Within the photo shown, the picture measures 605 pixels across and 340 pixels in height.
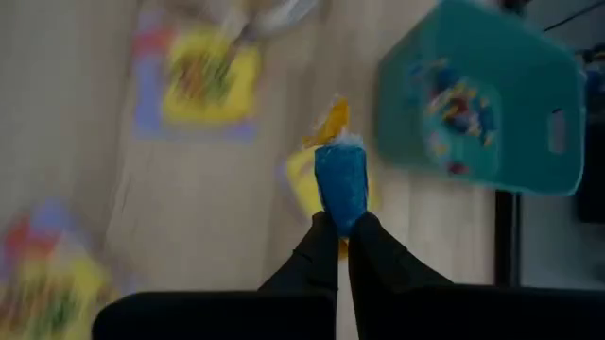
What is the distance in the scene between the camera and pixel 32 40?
0.620 feet

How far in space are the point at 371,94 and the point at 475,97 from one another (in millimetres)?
137

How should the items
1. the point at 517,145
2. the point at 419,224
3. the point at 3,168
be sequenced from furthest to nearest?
the point at 517,145
the point at 419,224
the point at 3,168

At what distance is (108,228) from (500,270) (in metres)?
0.388

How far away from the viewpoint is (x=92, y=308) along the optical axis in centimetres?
18.7

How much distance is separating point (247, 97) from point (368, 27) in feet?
0.487

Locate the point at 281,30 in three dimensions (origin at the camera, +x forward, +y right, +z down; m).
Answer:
(0.259, -0.021, -0.119)

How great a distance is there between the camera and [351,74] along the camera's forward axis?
0.285m

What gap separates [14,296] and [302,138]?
0.208 metres

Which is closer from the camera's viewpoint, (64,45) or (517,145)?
(64,45)

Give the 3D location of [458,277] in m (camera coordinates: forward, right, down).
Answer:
(0.328, 0.164, 0.113)

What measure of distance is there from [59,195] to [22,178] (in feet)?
0.069

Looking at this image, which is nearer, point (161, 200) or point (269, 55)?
point (161, 200)

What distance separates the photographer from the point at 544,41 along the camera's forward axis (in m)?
0.285

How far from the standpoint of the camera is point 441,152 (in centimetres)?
31.8

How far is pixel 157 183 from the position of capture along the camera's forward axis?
0.213 metres

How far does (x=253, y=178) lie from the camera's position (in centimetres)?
24.2

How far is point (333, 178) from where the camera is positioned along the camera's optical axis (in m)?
0.096

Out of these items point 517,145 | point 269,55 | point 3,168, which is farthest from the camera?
point 517,145

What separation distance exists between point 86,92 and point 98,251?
10.4cm

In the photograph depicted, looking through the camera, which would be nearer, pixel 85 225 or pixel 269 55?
pixel 85 225

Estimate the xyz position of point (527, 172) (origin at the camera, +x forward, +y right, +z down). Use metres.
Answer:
(0.326, 0.236, 0.000)

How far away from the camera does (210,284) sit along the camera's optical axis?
0.223 meters
